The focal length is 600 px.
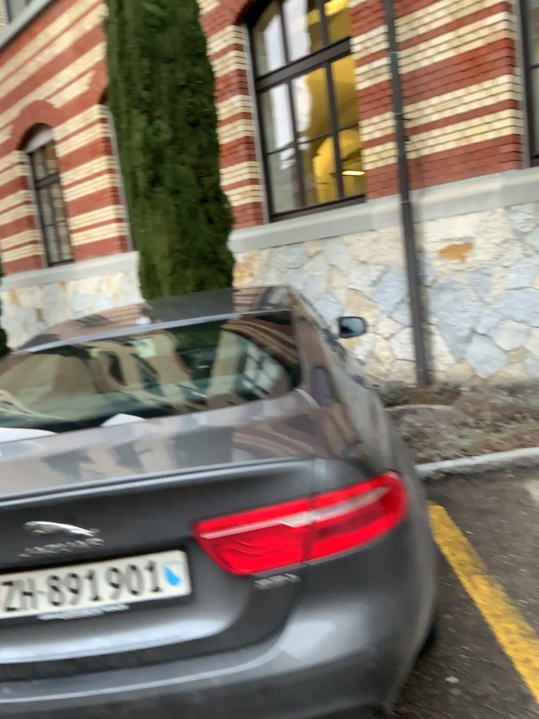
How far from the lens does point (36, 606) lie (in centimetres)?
141

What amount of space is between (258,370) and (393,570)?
2.55ft

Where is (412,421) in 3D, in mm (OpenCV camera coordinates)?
(1008, 486, 4176)

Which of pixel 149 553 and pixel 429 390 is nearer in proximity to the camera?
pixel 149 553

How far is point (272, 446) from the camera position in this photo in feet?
4.88

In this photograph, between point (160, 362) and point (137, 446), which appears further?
point (160, 362)

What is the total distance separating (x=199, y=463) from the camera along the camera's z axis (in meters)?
1.37

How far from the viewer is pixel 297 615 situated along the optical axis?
136cm

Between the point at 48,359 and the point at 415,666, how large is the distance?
1.71 m

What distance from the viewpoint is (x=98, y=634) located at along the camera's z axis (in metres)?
1.38

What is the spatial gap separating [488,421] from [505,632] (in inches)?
83.2

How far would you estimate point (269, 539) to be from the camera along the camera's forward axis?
1365 mm

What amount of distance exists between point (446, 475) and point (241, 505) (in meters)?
2.65

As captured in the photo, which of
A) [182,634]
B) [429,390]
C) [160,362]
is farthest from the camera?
[429,390]

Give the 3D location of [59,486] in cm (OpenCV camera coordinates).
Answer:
(-46, 30, 132)

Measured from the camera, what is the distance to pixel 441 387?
15.4ft

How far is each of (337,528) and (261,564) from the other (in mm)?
191

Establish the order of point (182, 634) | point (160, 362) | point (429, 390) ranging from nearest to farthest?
point (182, 634) → point (160, 362) → point (429, 390)

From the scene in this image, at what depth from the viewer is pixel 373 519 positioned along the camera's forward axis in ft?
4.68

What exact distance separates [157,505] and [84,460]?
0.21m

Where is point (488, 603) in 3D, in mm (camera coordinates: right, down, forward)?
(873, 999, 2373)

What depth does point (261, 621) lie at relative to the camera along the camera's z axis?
1.36 m
